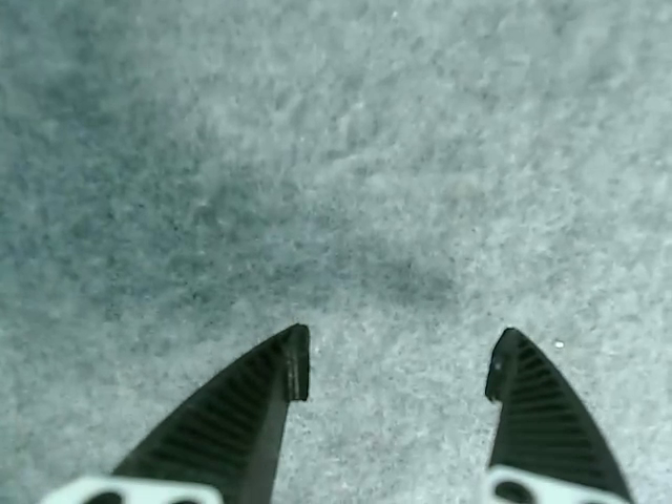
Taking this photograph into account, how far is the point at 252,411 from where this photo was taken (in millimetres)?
94

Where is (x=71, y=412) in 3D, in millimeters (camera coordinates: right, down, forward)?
(-83, 48, 143)

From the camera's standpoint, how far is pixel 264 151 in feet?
0.410

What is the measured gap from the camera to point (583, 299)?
5.31 inches

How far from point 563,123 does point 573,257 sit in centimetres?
3.7

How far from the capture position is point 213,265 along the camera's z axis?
5.22 inches

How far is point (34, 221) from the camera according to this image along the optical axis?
130 millimetres

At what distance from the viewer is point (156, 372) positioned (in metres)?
0.140

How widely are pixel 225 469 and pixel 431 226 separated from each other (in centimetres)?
8.0

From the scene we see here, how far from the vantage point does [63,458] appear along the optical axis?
14.7cm

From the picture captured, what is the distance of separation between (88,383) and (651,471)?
17.5cm

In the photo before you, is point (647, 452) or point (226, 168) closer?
point (226, 168)

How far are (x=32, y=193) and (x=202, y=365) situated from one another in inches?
2.60

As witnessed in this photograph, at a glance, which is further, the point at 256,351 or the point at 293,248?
the point at 293,248

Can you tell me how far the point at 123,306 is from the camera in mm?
135

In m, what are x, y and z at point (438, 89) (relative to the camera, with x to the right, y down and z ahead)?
(0.023, -0.042, 0.121)

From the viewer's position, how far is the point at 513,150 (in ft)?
0.409

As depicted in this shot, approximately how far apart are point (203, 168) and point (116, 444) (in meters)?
0.090

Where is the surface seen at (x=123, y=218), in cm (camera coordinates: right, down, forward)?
(-6.1, -0.9, 13.0)

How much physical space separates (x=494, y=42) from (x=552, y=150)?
0.032 metres

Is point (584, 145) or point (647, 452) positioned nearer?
point (584, 145)
